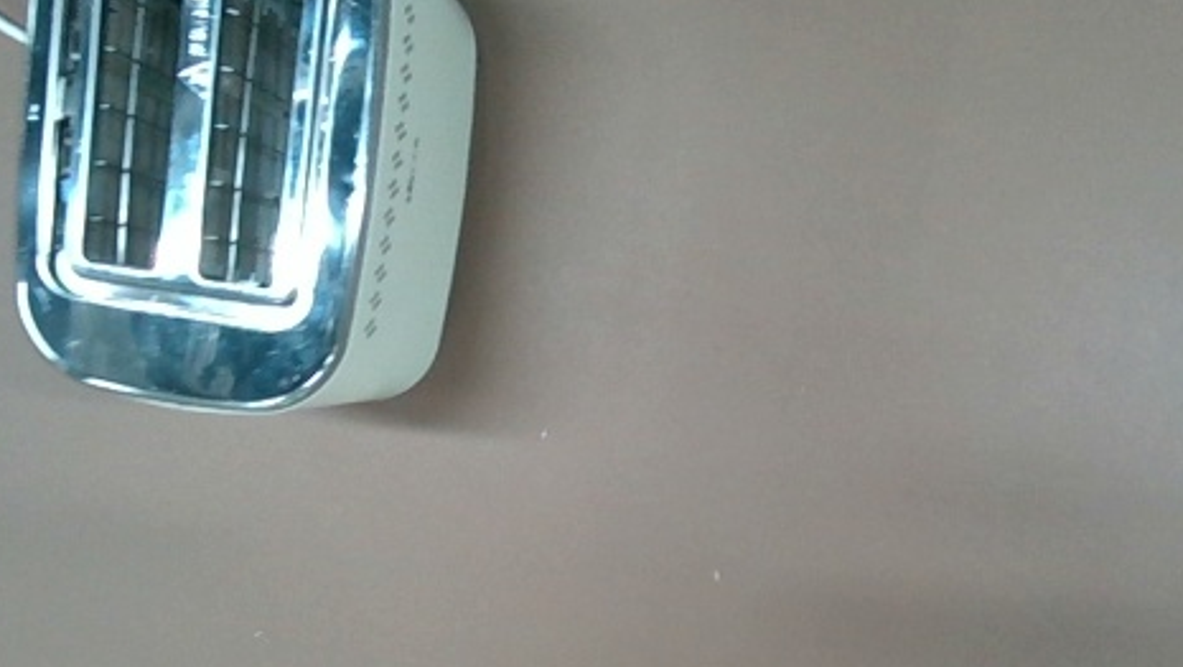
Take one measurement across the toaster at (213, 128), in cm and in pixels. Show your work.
True span ~ 20.7 cm
Opposite edges: (26, 117), (468, 143)
Apparent span = sqrt((468 - 26)**2 + (143 - 117)**2) = 443 px
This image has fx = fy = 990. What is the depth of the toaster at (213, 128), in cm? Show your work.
Distance from the camera = focal length * true span / apparent span = 990 * 20.7 / 443 = 46.3 cm
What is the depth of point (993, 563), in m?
0.616
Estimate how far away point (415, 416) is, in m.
0.610
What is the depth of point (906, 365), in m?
0.605
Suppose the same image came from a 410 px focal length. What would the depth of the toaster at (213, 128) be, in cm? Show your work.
Distance from the camera = focal length * true span / apparent span = 410 * 20.7 / 443 = 19.2 cm
